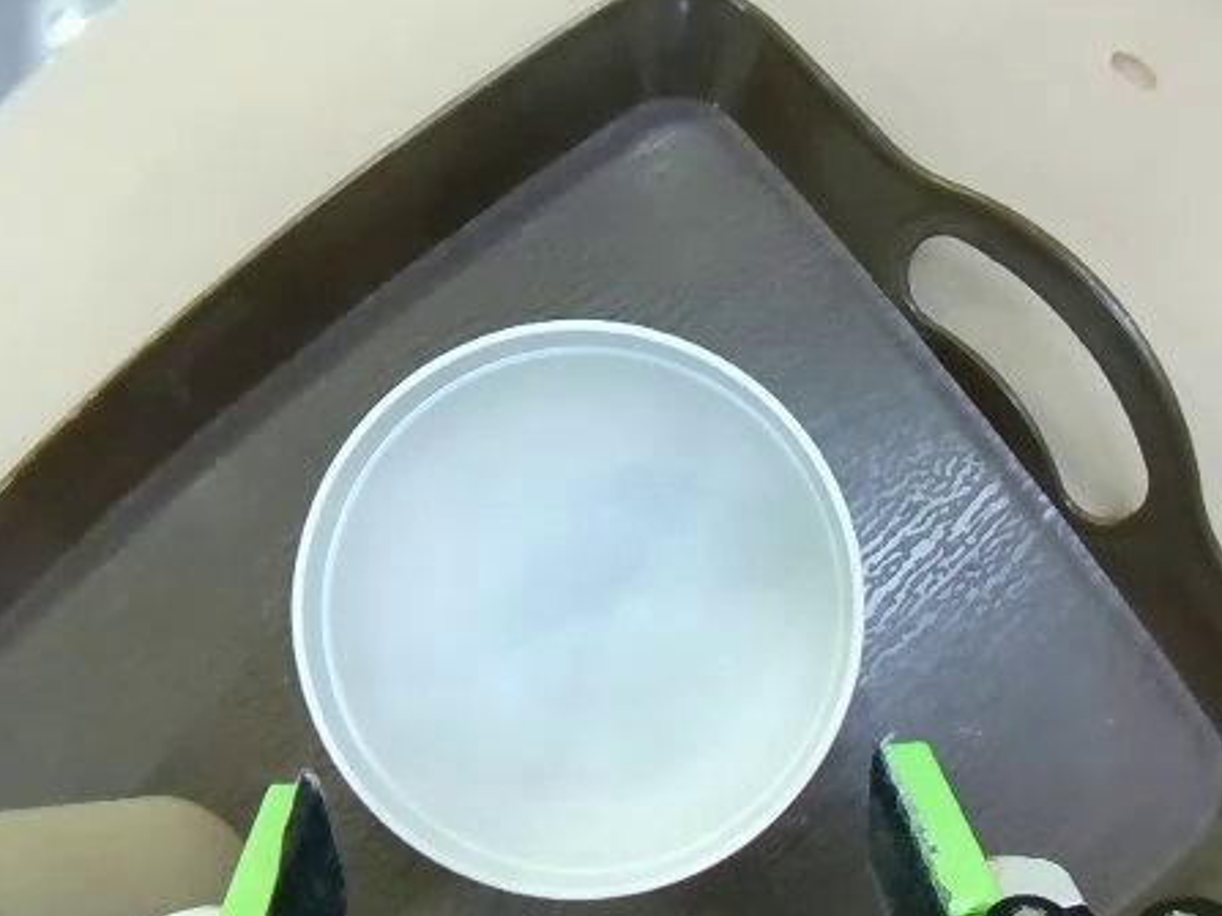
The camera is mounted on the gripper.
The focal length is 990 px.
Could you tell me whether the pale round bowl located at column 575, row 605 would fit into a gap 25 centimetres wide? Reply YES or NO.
YES

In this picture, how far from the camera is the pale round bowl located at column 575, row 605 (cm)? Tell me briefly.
Looks like 23.4 centimetres.

